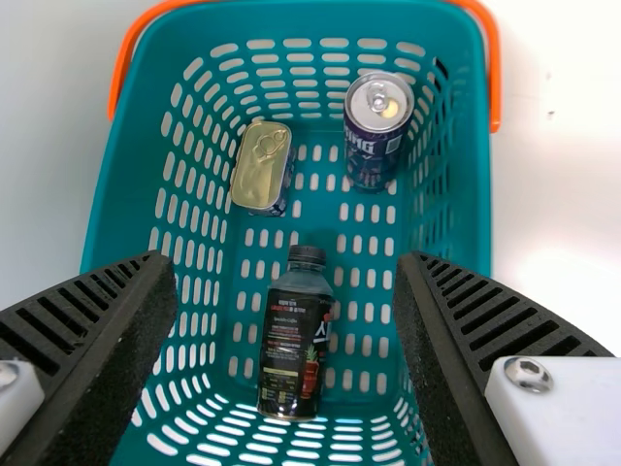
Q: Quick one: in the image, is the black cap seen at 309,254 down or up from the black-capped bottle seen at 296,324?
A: up
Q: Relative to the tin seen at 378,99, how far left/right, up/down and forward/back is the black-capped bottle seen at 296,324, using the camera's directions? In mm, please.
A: left by 68 mm, down by 193 mm, forward by 52 mm
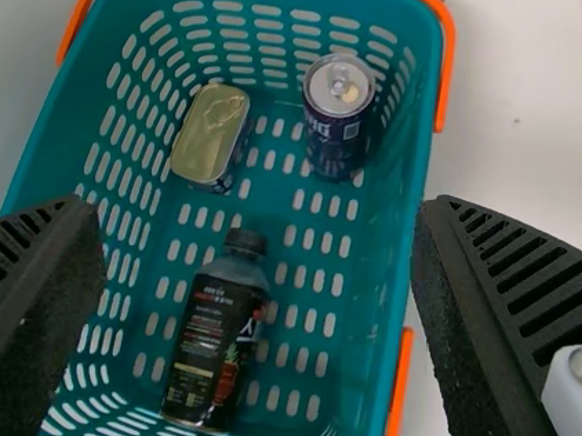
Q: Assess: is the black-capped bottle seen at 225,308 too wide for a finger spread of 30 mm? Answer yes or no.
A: yes
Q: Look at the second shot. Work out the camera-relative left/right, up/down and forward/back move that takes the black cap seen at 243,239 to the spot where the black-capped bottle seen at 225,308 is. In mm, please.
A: left by 12 mm, down by 52 mm, back by 33 mm
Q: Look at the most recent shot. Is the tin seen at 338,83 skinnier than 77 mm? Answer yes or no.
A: yes
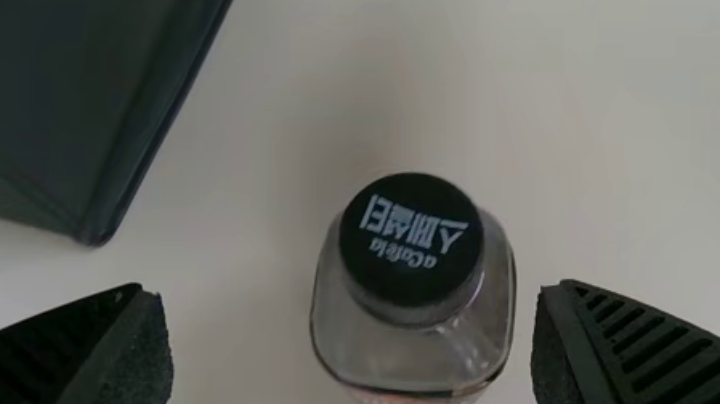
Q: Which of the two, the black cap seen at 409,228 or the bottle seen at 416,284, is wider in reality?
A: the bottle
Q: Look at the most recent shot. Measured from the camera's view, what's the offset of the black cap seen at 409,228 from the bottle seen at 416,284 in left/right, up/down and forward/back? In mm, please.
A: left by 1 mm, up by 14 mm, forward by 5 mm
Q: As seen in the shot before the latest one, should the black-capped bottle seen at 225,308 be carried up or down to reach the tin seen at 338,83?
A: up
